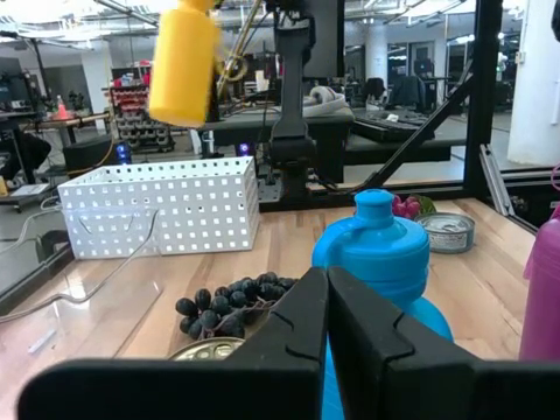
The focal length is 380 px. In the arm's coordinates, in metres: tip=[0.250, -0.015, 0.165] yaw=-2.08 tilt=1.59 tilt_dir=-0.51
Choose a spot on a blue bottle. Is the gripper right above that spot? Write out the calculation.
Blue bottle: pixel (373, 244)
Spot straight below the gripper: below the image
Gap right in the image ≈ 0.026 m
Gap up in the image ≈ 0.066 m
Image right, in the arm's axes = (cos(yaw), sin(yaw)) = (cos(-2.08), sin(-2.08)) = (-0.487, -0.873)
Image up, in the arm's axes = (-sin(yaw), cos(yaw)) = (0.873, -0.487)
Move = gap right × image right + gap up × image up = 0.026 × (-0.487, -0.873) + 0.066 × (0.873, -0.487) = (0.045, -0.055) m
New position = tip + move = (0.250, -0.015) + (0.045, -0.055) = (0.295, -0.070) m
Length of the move = √(0.045² + (-0.055)²) = 0.071 m
Lined up (within 0.02 m)? 0.071 ≥ 0.02, so no
